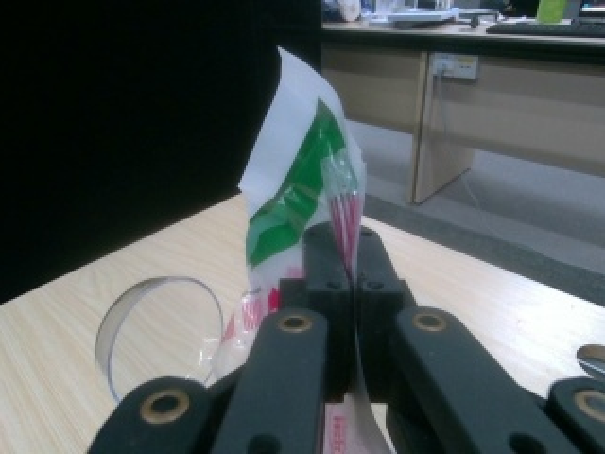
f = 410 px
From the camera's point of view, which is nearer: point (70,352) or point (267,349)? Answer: point (267,349)
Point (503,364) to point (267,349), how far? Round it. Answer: approximately 39cm
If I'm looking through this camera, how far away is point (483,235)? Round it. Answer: approximately 169cm
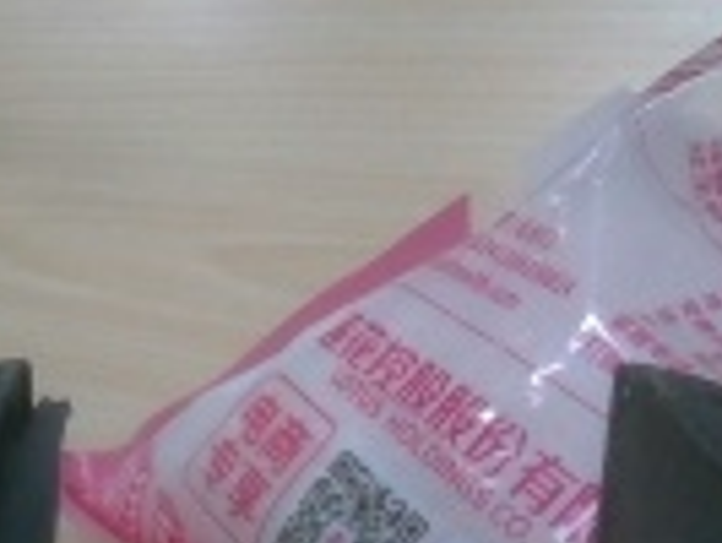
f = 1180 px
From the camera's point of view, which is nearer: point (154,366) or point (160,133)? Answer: point (154,366)
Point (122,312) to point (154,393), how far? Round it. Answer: approximately 3cm
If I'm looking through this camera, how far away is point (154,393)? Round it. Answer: approximately 26cm
